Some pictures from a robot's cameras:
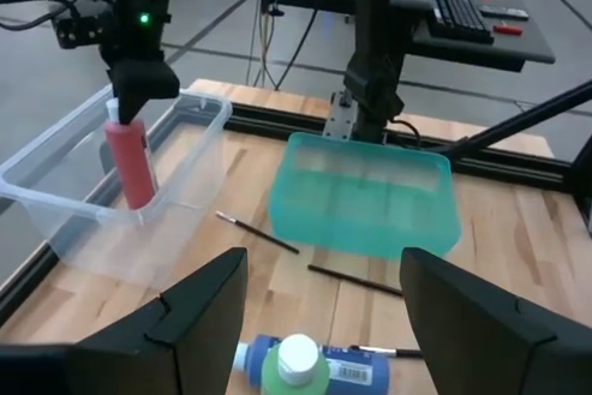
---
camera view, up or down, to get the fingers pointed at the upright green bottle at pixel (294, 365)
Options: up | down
down
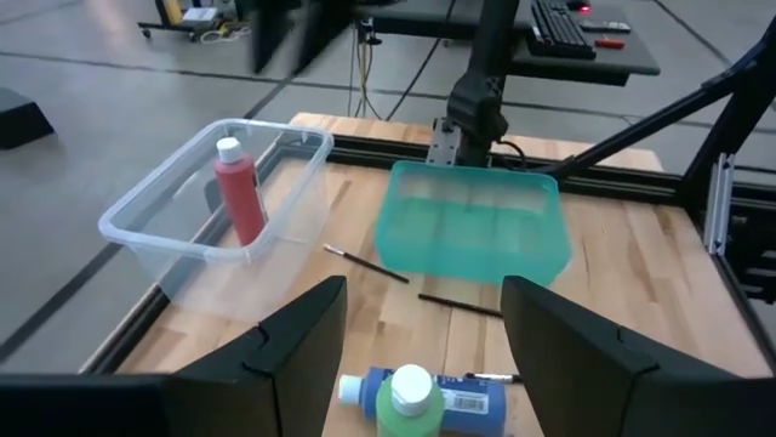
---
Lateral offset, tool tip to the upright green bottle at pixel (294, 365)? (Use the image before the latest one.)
0.8 centimeters left
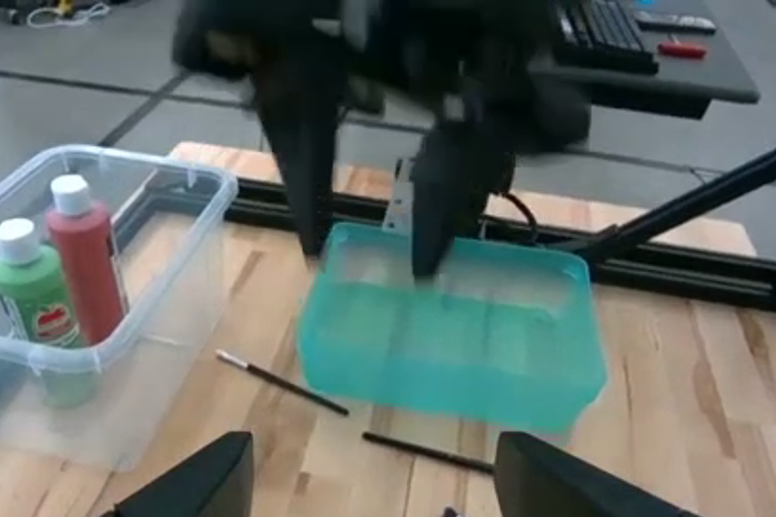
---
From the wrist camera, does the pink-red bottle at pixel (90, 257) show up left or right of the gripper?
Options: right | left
left
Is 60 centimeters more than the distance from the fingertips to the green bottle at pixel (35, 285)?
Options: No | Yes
Yes
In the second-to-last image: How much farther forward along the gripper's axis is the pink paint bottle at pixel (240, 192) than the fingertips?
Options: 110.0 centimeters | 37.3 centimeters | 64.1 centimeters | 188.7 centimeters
37.3 centimeters
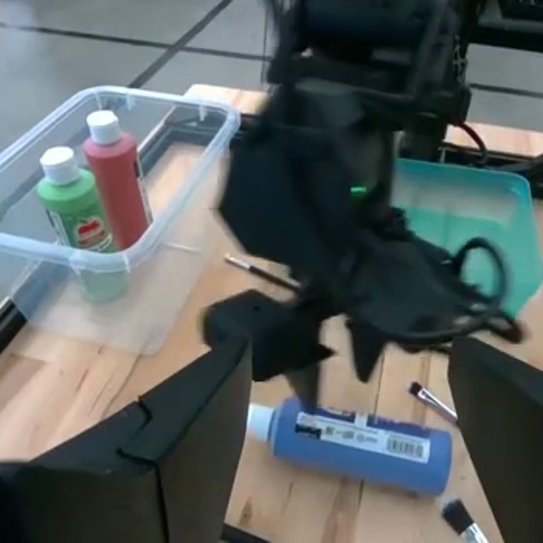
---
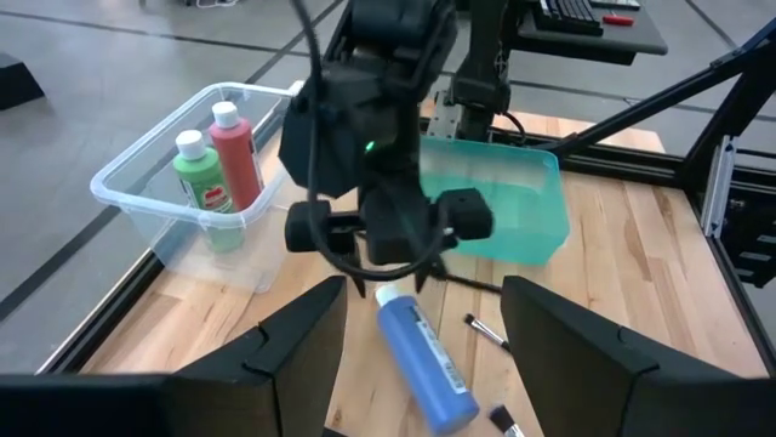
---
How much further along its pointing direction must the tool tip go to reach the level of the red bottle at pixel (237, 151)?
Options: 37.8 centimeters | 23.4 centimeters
37.8 centimeters
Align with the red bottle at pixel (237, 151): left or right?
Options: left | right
left
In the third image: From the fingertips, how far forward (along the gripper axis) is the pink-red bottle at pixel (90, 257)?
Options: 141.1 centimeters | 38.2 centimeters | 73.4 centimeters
38.2 centimeters
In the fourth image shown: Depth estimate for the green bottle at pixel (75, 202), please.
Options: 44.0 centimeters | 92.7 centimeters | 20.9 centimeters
44.0 centimeters
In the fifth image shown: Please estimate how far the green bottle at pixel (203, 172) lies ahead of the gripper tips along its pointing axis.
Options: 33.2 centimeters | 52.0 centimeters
33.2 centimeters
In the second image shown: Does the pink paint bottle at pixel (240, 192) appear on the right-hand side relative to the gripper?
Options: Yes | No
No
